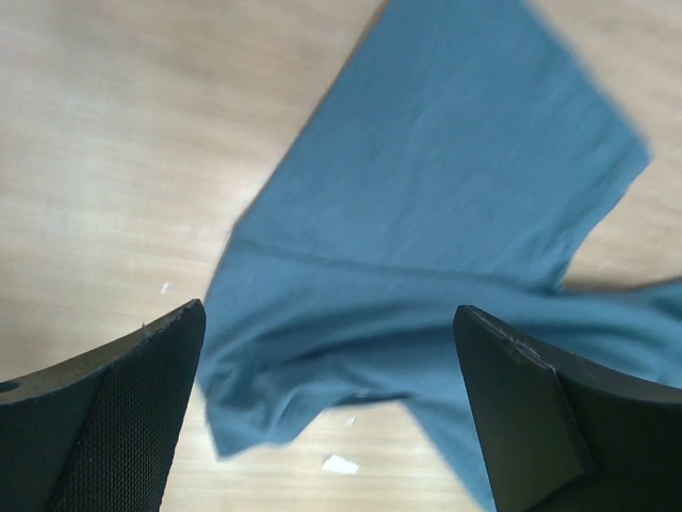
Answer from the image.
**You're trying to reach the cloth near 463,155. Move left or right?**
right

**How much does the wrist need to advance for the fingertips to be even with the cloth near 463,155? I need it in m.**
0.124

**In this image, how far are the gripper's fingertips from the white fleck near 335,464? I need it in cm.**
26.6

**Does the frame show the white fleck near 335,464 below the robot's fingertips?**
yes

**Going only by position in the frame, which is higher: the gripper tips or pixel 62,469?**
the gripper tips

